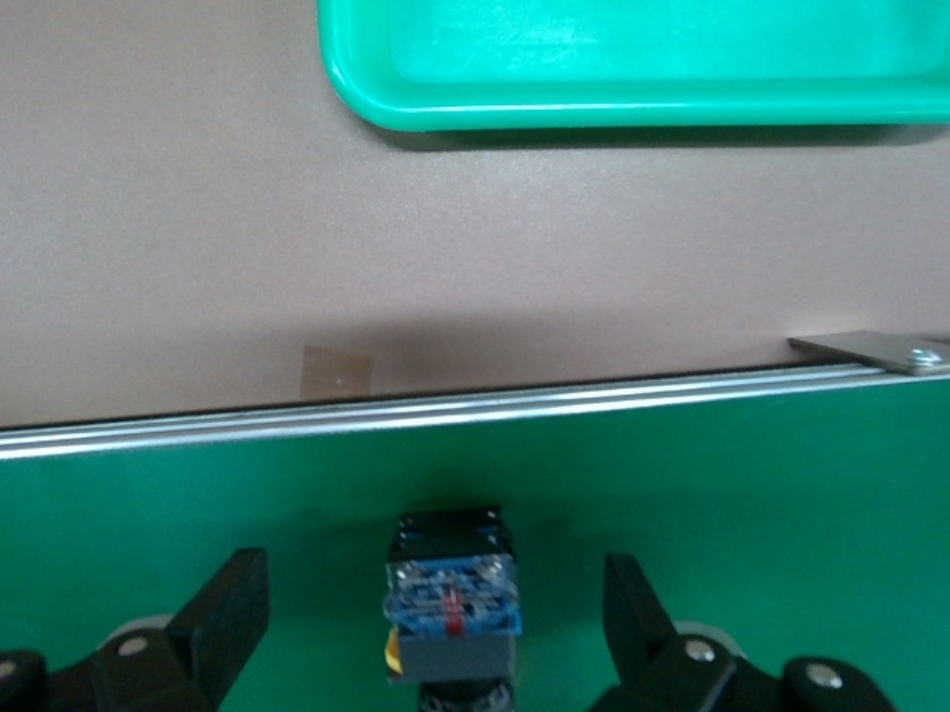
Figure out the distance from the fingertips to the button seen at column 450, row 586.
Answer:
About 1.1cm
